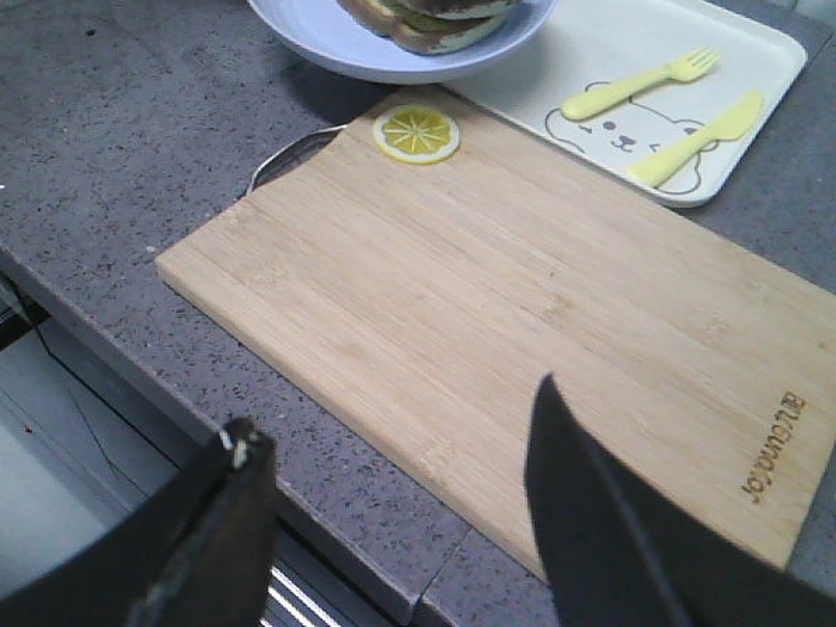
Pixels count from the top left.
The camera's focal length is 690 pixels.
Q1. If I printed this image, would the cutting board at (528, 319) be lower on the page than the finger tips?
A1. No.

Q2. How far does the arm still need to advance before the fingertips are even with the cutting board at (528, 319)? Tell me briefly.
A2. 24.0 centimetres ahead.

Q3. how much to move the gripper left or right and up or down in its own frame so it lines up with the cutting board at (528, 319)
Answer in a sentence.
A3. It's 7.3 centimetres to the right and 8.1 centimetres down in the gripper's frame.

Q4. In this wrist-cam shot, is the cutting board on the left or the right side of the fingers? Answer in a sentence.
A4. Pretty sure it's right.

